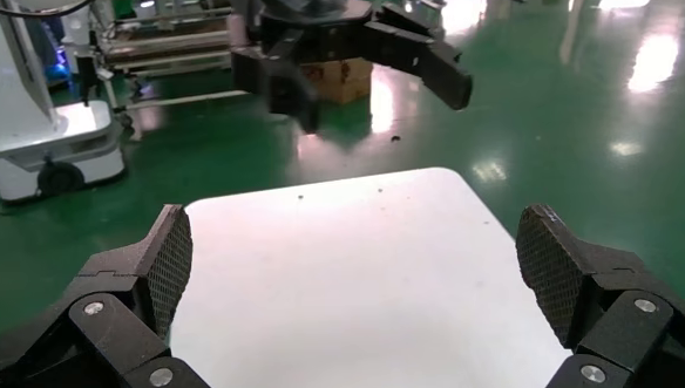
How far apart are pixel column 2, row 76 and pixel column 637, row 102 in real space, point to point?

approximately 2.90 m

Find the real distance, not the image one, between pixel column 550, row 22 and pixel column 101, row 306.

approximately 4.37 m

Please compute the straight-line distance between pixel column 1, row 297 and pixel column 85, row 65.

approximately 1.24 m

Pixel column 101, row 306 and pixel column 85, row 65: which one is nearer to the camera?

pixel column 101, row 306

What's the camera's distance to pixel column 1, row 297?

approximately 1.61 m

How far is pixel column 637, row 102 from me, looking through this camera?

approximately 2.68 m

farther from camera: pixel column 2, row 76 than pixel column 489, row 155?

no

